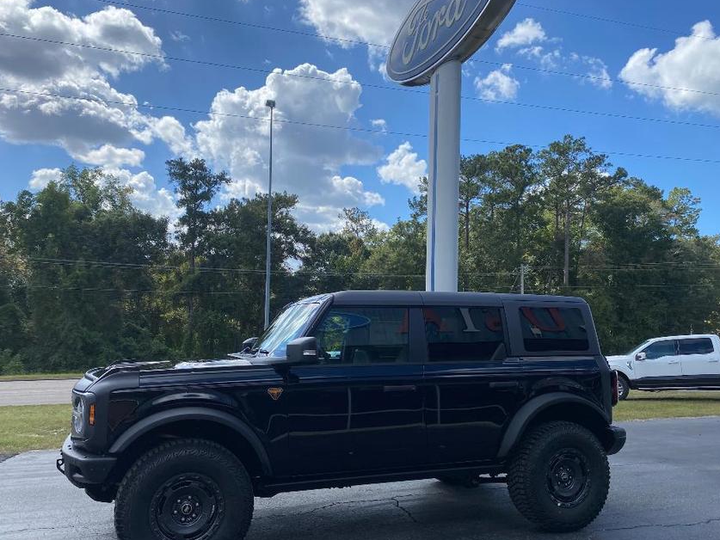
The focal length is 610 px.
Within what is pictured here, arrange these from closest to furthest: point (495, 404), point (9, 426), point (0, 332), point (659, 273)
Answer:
point (495, 404), point (9, 426), point (0, 332), point (659, 273)

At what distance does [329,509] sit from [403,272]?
39.7 metres

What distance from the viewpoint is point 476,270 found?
46743mm

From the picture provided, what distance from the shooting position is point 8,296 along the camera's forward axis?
41.7 m

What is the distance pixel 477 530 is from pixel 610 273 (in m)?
45.9

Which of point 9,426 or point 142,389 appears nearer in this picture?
point 142,389

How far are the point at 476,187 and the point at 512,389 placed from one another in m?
43.7

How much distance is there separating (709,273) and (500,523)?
50666 mm

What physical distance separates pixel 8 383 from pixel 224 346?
2048 cm

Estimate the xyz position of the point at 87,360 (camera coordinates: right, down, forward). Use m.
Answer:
(-17.73, 5.90, 39.63)

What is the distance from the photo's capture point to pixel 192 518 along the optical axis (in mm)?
4320

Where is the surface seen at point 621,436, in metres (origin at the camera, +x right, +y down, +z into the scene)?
(2.41, 1.54, 5.65)

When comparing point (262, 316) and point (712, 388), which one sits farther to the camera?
point (262, 316)

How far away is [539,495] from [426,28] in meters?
11.4

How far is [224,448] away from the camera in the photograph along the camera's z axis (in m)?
4.47

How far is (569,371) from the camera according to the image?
5475 mm

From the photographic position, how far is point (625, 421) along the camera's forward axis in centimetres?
1218

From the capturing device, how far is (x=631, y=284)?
155ft

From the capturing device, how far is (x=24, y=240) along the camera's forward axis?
41.4m

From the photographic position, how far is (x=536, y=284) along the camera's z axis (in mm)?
48413

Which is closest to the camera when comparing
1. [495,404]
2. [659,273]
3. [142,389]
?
[142,389]

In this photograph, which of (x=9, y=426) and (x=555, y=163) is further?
(x=555, y=163)

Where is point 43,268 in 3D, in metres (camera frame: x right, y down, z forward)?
(-20.96, -0.08, 40.45)
